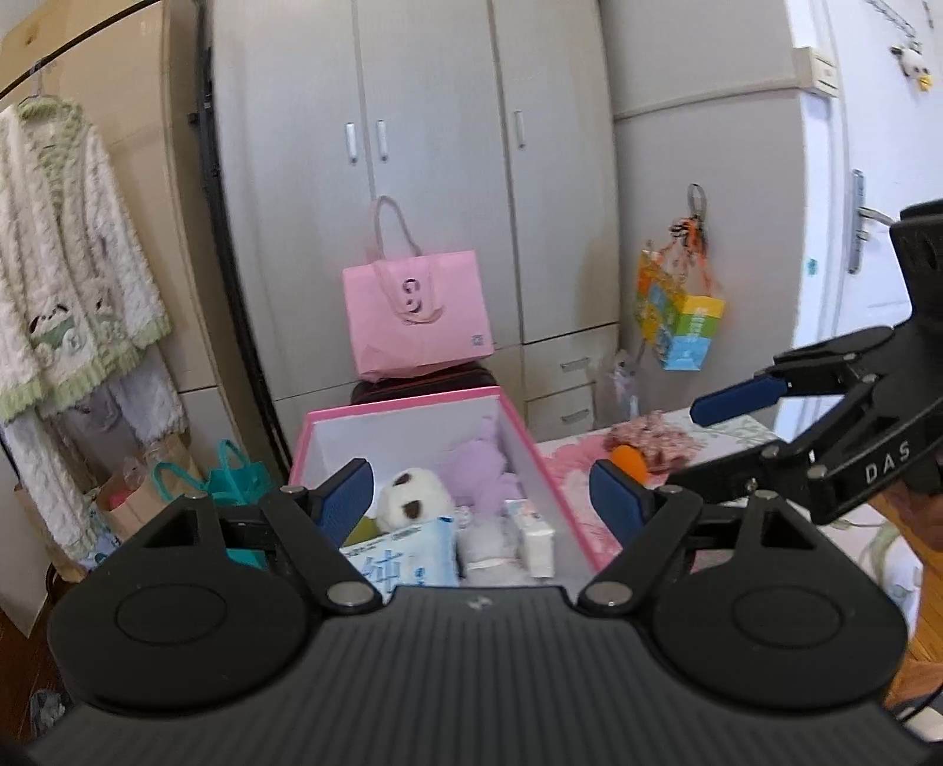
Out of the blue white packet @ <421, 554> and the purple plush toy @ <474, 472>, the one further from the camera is the purple plush toy.
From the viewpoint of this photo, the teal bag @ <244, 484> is 99.0 centimetres away.
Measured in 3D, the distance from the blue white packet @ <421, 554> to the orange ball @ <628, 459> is 25.2 centimetres.
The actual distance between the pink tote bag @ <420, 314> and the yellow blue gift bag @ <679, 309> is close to 57.7 centimetres.
